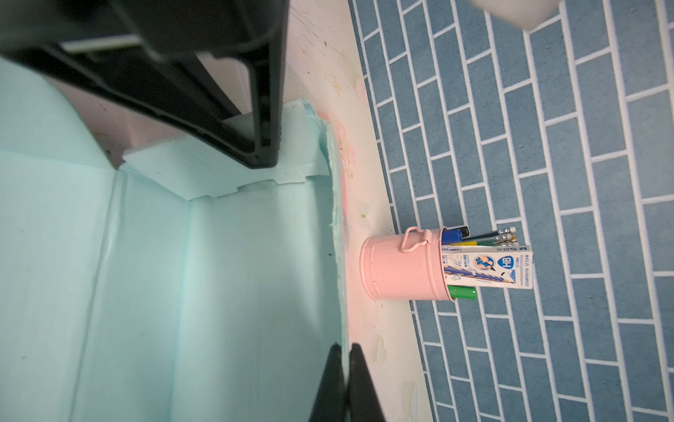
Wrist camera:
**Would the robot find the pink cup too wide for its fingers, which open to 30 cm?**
no

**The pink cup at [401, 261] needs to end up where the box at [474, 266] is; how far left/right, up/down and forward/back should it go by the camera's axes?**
right 9.2 cm, down 0.3 cm and back 1.3 cm

